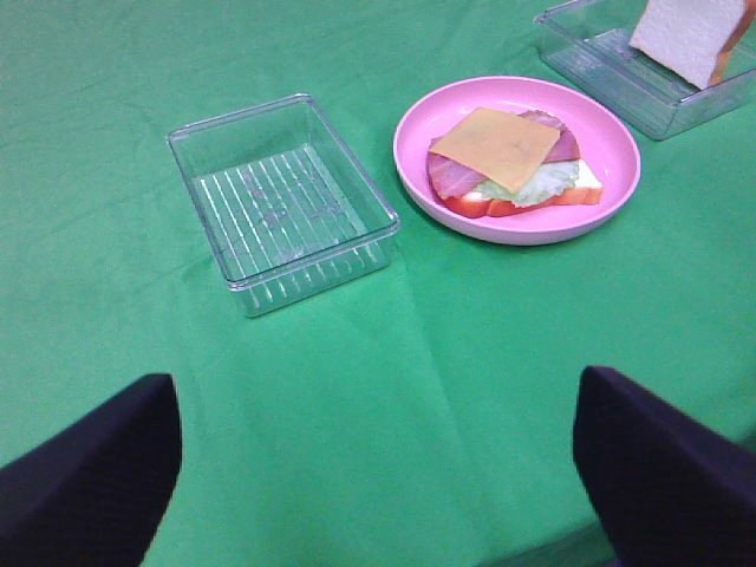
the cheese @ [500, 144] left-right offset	4.5 in right
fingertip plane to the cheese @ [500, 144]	16.1 in
